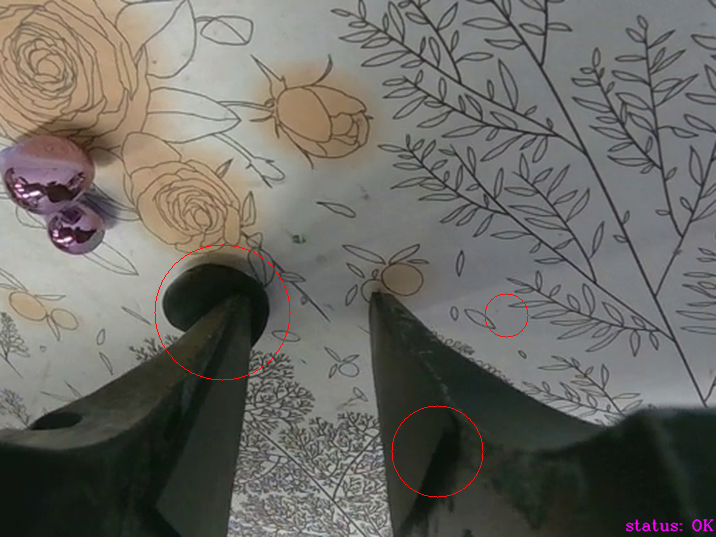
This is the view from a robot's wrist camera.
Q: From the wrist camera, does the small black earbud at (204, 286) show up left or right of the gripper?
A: Left, judging by the image.
